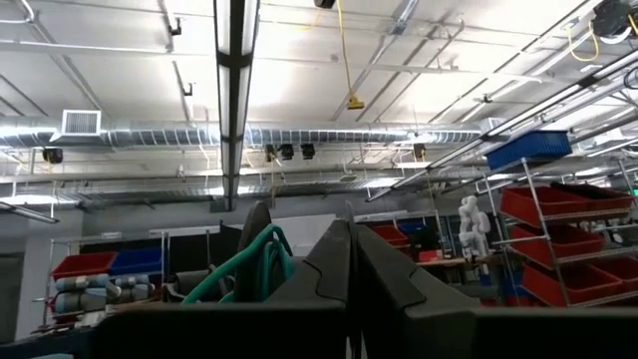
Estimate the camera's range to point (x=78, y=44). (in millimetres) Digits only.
2606
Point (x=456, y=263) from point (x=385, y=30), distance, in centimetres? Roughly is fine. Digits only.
243
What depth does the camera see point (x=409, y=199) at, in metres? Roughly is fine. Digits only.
5.71
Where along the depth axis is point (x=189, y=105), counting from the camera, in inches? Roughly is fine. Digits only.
142
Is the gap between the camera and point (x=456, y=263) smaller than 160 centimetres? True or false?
False
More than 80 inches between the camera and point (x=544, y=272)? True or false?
True
